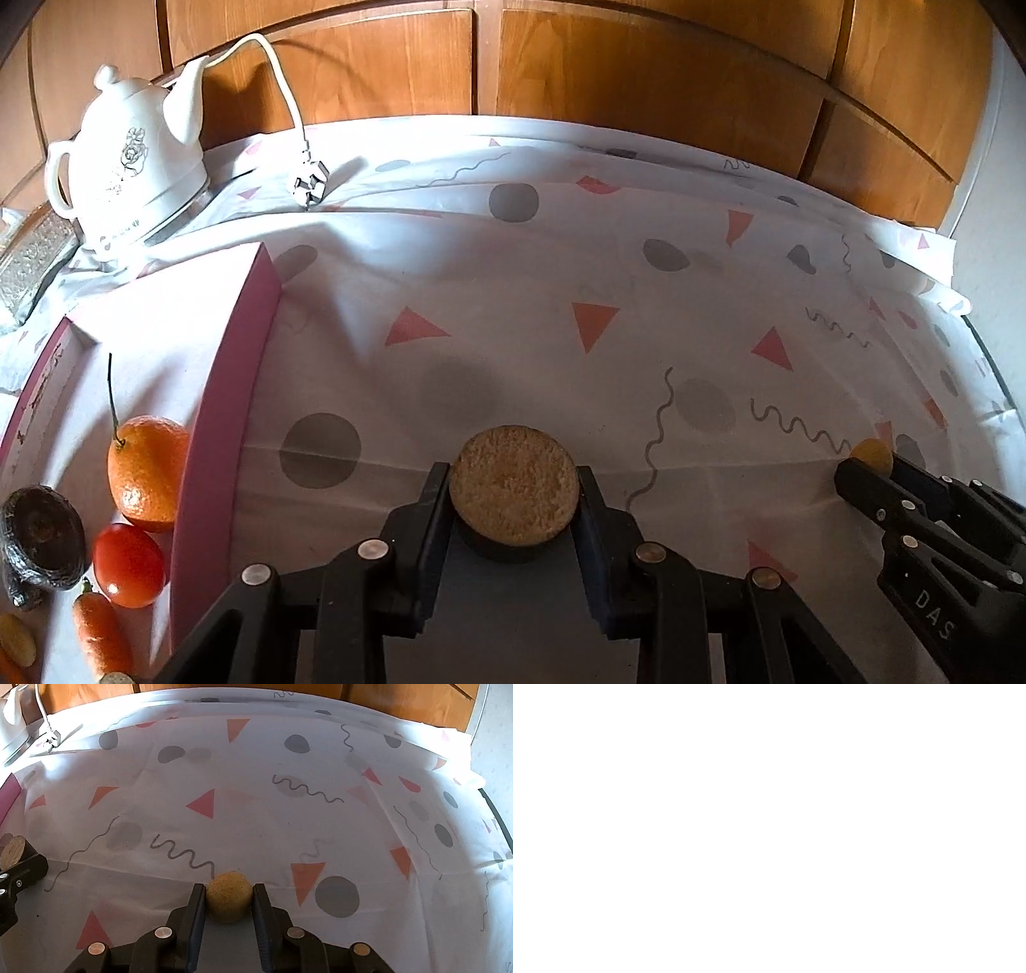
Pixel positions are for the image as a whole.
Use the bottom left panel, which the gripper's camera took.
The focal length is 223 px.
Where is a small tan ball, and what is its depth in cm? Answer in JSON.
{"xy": [229, 897], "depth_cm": 10.7}
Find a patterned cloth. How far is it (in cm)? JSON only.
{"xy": [270, 803], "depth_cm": 17.6}
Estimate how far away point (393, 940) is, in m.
0.097
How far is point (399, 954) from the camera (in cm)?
9.0
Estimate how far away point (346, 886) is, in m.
0.125
